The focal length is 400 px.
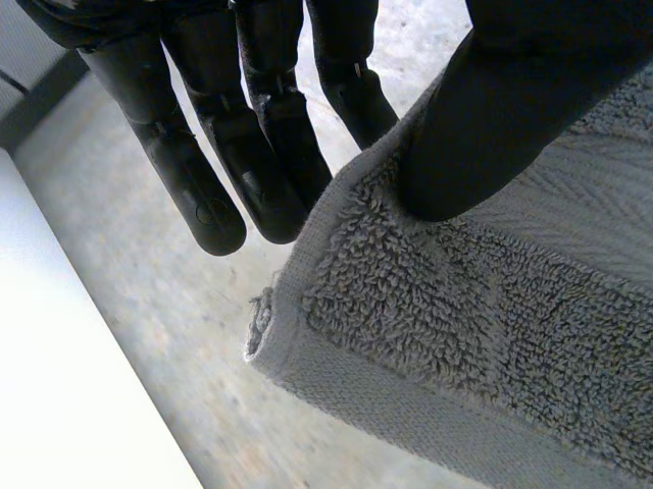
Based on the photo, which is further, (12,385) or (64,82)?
(64,82)

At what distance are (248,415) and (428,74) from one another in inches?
23.94

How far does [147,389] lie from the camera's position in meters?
0.629

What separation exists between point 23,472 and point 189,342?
0.911ft

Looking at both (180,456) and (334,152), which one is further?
(334,152)

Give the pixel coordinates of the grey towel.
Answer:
(490, 337)

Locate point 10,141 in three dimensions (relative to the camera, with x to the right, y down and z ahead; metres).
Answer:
(-0.883, -0.299, 1.106)

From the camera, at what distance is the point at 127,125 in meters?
0.958

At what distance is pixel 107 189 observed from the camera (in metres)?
0.885

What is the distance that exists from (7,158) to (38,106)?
17.0 centimetres

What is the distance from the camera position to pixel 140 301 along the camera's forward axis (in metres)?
0.717

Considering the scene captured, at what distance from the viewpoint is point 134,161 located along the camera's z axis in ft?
2.914

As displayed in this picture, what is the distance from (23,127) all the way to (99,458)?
105.9 cm

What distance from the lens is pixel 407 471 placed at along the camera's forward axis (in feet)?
1.490

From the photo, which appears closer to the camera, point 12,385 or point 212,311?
point 12,385

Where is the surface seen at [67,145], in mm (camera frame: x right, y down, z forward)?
(-672, -267, 1027)

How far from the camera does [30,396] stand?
458 mm

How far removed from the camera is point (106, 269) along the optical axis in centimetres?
78.4
